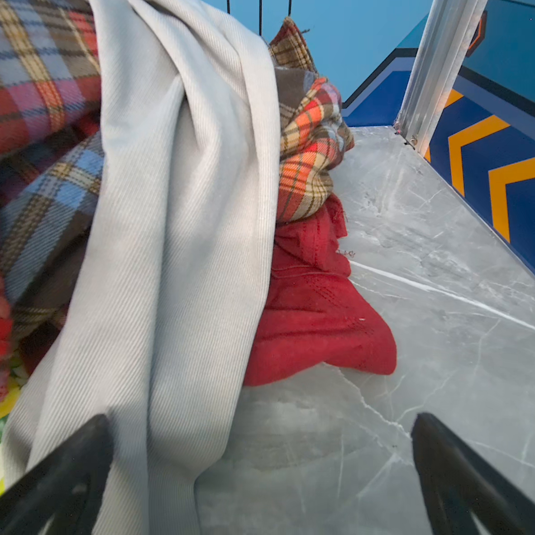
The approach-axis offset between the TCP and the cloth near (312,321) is 78 mm.
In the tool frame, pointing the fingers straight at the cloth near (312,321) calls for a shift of 31 mm right and 24 mm down.
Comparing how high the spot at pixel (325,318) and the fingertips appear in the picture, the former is higher.
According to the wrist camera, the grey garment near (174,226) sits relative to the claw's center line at 45 mm up.
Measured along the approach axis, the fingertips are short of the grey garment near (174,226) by 45 mm.
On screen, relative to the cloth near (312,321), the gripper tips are lower.
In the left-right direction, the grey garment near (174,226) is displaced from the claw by 31 mm left.
